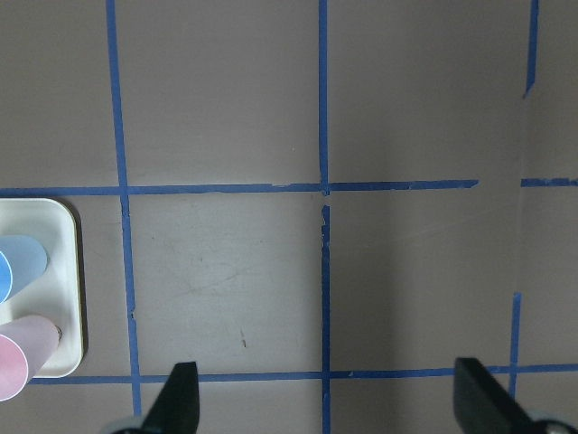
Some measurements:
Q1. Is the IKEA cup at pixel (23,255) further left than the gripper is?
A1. yes

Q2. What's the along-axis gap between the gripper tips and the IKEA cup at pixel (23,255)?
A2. Still 293 millimeters.

